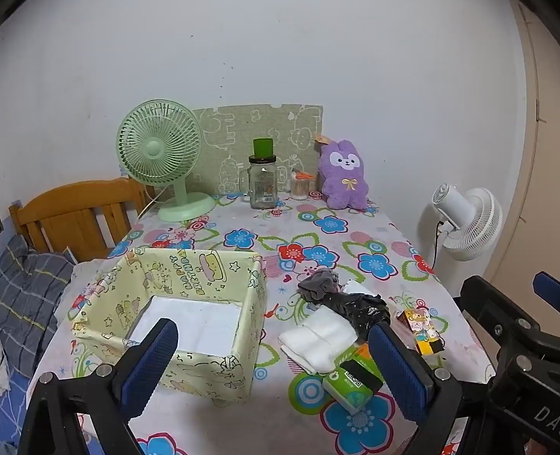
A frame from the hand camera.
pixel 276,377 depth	23.4 centimeters.
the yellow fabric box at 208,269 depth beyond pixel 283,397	8.6 centimeters.
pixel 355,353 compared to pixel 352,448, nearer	Pixel 352,448.
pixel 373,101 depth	64.3 centimeters.
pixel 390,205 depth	81.5 centimeters.
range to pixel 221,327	28.7 centimeters.
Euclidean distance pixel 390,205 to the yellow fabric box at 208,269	73.8 centimeters.
